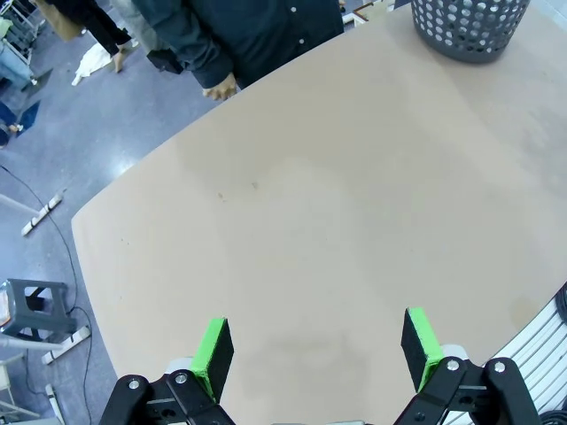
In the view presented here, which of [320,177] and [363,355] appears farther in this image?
[320,177]

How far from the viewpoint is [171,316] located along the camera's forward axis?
45.6cm

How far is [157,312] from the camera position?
1.520 ft

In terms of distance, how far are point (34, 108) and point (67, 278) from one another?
1889mm

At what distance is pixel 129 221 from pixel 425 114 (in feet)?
1.747

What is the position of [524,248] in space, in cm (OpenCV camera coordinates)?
(34.4, 4.5, 36.3)

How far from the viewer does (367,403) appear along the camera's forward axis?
1.176ft

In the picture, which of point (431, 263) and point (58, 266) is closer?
point (431, 263)

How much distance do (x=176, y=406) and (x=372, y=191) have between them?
1.330 ft

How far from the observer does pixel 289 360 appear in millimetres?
399

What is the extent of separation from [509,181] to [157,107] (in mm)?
1879

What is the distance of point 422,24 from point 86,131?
2188 mm

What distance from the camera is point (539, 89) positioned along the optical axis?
1.374 ft

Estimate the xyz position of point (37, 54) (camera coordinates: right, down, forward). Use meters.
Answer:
(-2.988, -1.983, 2.696)

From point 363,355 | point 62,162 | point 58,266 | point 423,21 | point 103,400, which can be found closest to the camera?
point 363,355

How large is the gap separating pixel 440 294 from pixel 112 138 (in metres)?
2.015

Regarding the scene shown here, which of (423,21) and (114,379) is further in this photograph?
(114,379)

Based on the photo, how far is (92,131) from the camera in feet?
6.165

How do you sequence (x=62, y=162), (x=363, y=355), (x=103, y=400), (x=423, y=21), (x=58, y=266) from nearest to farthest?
1. (x=363, y=355)
2. (x=423, y=21)
3. (x=103, y=400)
4. (x=58, y=266)
5. (x=62, y=162)

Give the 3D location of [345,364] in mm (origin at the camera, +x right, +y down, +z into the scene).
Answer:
(81, 192, 382)

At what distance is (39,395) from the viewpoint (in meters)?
1.399

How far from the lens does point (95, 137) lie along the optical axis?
1.850m

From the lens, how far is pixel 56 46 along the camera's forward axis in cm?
257.8
